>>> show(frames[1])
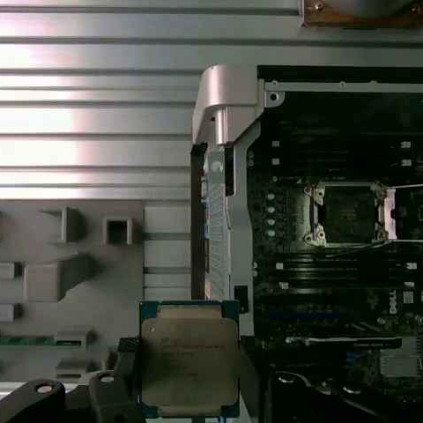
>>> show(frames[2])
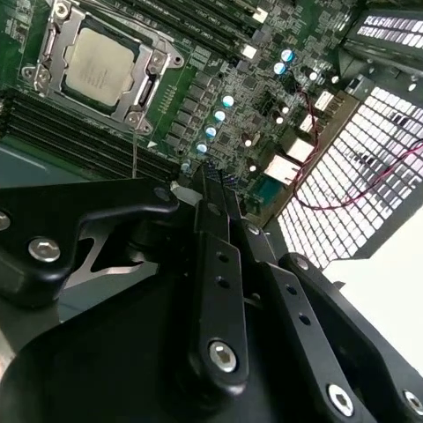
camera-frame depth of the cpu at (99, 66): 9.5in.
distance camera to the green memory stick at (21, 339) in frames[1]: 15.5in.
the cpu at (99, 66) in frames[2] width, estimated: 1.8in.
